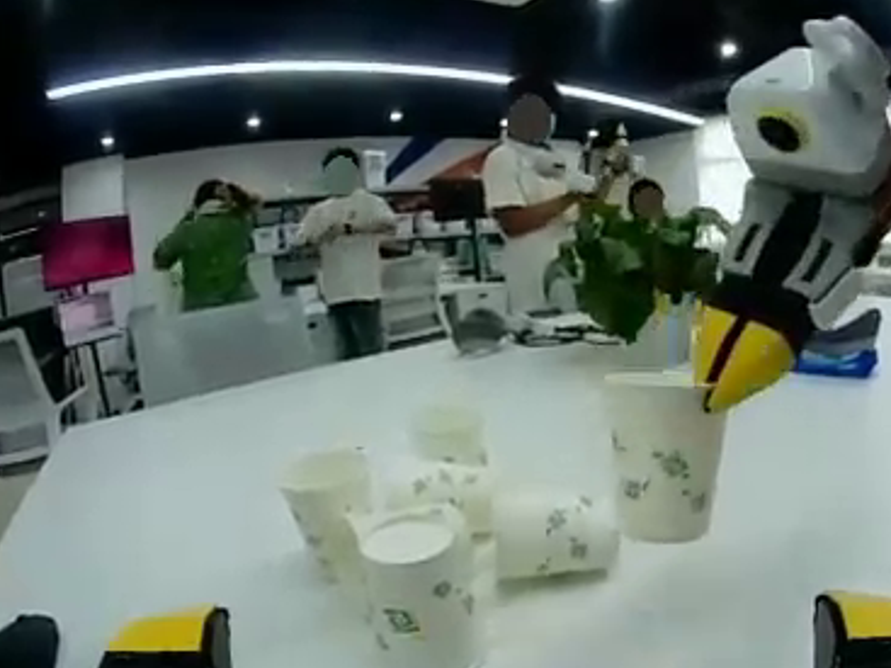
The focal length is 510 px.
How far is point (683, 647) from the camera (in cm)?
26.3
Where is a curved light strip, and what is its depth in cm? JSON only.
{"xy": [229, 66], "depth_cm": 294.6}
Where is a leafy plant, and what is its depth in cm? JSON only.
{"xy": [622, 261], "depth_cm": 83.4}
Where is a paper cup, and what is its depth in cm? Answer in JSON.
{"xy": [666, 440], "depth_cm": 24.5}
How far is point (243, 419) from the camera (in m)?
0.816
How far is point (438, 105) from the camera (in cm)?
548.7
